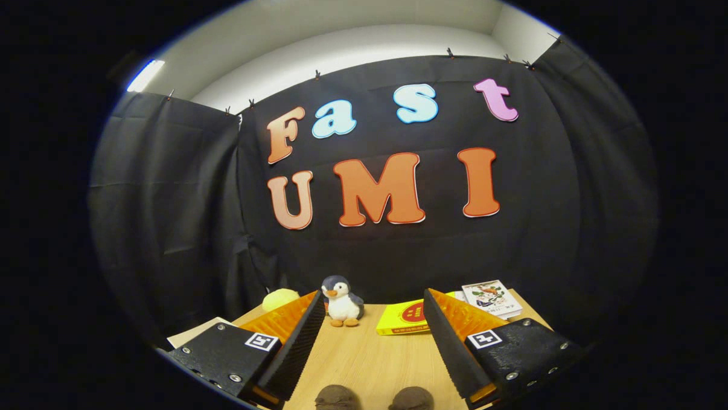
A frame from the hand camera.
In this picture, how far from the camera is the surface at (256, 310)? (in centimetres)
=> Estimated at 66.5 cm.
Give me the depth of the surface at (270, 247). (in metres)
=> Roughly 1.082 m.
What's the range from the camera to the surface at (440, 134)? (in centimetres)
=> Looks like 73.0 cm.
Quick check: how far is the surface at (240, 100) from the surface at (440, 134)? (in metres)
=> roughly 1.659 m
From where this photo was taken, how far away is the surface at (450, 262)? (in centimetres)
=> Looks like 71.8 cm.
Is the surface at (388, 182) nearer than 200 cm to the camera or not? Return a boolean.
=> True
